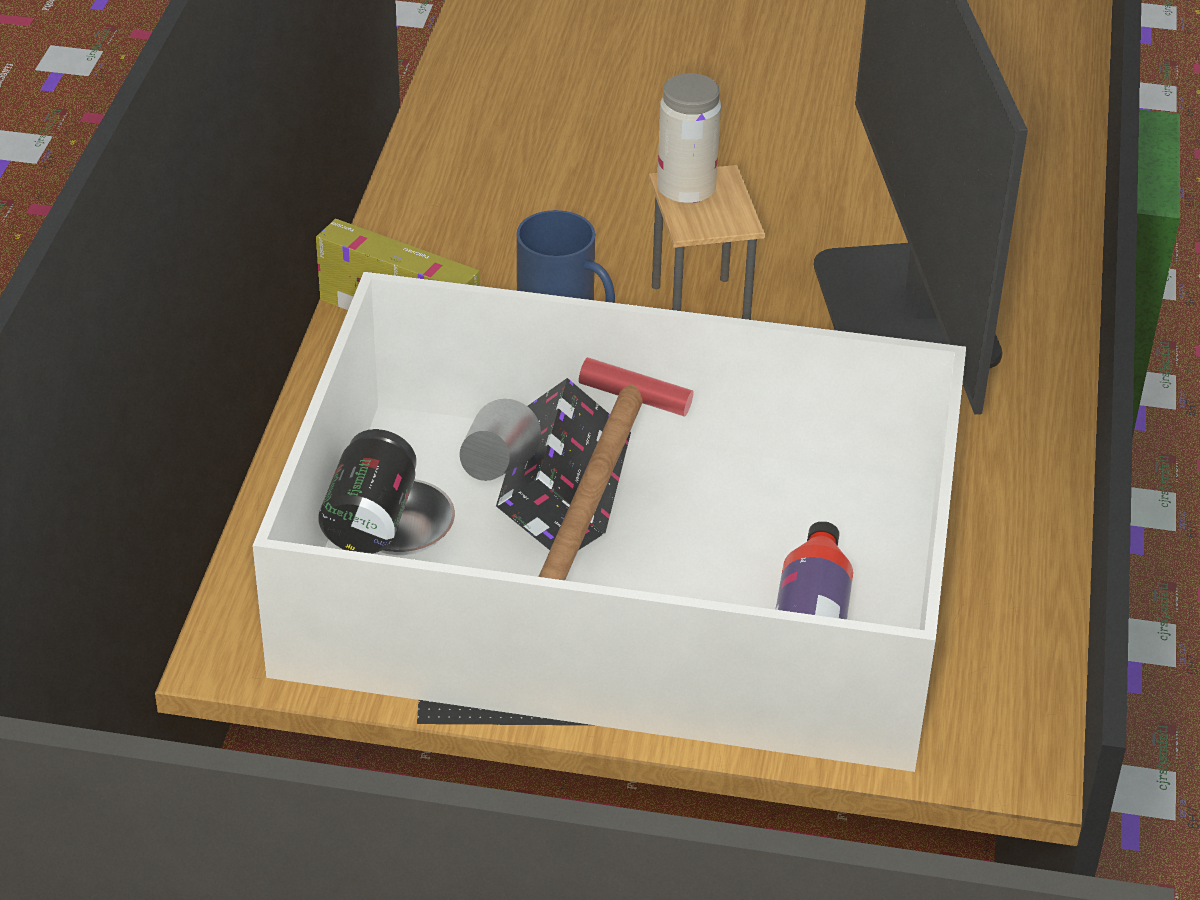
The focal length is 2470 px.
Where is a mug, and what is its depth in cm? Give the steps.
Location: (559, 256)
Opposite edges: (517, 256), (594, 256)
Span in pixels = 594 − 517 = 77 px
Actual span ≈ 8.1 cm
Distance = focal length × actual span ÷ span in pixels = 2470 × 8.1 ÷ 77 = 259.8 cm
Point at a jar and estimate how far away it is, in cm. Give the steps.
Location: (689, 138)
Opposite edges: (686, 203), (692, 73)
Span in pixels = √((692 − 686)² + (203 − 73)²) = 130 px
Actual span ≈ 13.7 cm
Distance = focal length × actual span ÷ span in pixels = 2470 × 13.7 ÷ 130 = 260.3 cm
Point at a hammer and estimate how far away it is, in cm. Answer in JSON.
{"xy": [608, 449], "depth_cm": 237.1}
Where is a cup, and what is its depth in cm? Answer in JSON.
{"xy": [500, 439], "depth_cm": 227.7}
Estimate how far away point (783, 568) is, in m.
2.342
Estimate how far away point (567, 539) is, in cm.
232.8
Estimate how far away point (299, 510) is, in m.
2.288
